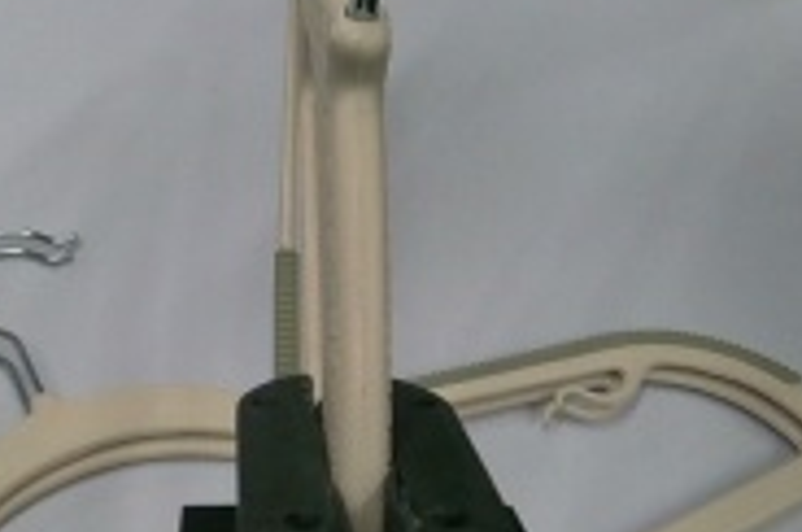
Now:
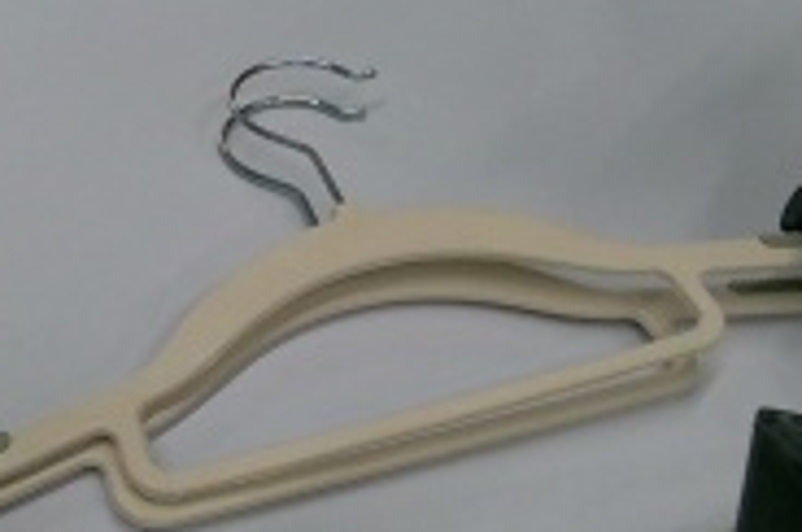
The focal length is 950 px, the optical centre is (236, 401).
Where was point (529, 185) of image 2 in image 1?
[222, 325]
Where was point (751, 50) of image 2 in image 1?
[431, 138]
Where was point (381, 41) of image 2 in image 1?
[87, 179]
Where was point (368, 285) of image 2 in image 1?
[69, 466]
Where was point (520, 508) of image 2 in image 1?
out of view
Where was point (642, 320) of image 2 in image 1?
hidden
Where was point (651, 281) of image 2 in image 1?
hidden
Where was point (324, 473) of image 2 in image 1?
out of view
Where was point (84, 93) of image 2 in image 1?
out of view
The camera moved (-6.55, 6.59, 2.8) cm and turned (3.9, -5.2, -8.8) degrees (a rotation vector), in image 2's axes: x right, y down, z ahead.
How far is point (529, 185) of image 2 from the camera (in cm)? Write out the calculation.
In image 1: (222, 325)
Lens distortion: small
With the camera's turn undone = (222, 325) rotated by (-3.9, 5.2, 8.8) degrees = (315, 395)
Parallax in x = 315 - 529 = -214 px
Pixels from centre = 315 - 236 = 79 px
Depth = (focal length * move right - pixels from centre * move ahead) / parallax = (950 * (-6.55) - 79 * 2.8) / (-214) = (-6222.5 - 221.2) / (-214) = -6443.7 / (-214) = 30.1 cm
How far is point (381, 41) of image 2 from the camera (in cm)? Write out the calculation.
In image 1: (87, 179)
Lens distortion: small
With the camera's turn undone = (87, 179) rotated by (-3.9, 5.2, 8.8) degrees = (205, 234)
Parallax in y = 234 - 41 = 193 px
Pixels from centre = 234 - 401 = -167 px
Depth = (focal length * move down - pixels from centre * move ahead) / parallax = (950 * 6.59 - (-167) * 2.8) / 193 = (6260.5 - (-467.6)) / 193 = 6728.1 / 193 = 34.9 cm
